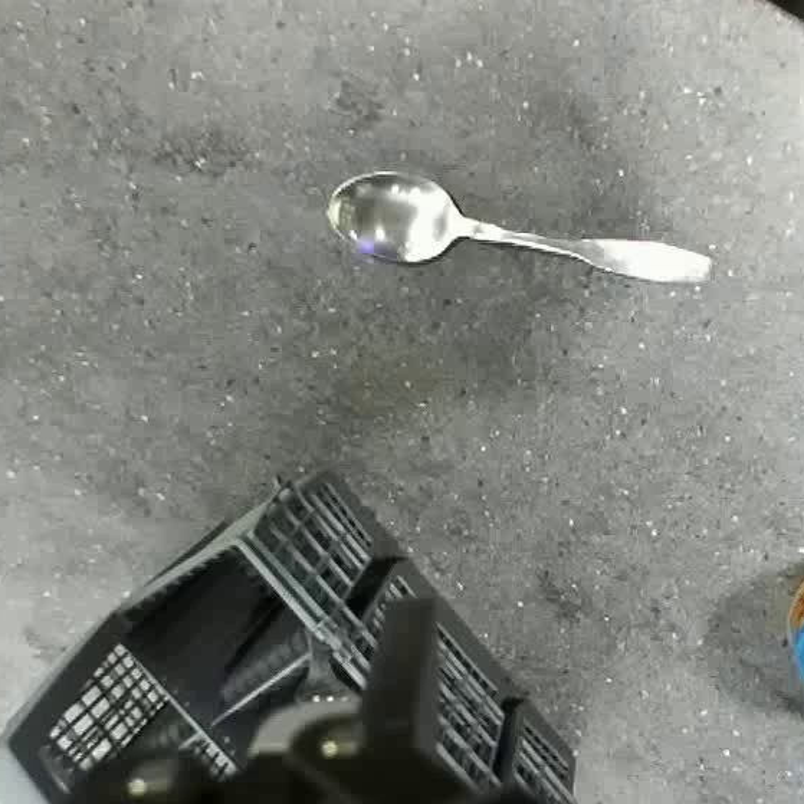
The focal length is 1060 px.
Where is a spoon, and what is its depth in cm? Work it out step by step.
Location: (393, 213)
Edge pixels: (328, 205), (709, 269)
Apparent span = √((709 − 328)² + (269 − 205)²) = 386 px
Real span ≈ 17.6 cm
Depth = focal length × real span ÷ apparent span = 1060 × 17.6 ÷ 386 = 48.3 cm
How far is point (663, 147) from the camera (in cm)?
46.2
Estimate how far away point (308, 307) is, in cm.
50.6
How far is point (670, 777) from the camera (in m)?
0.57
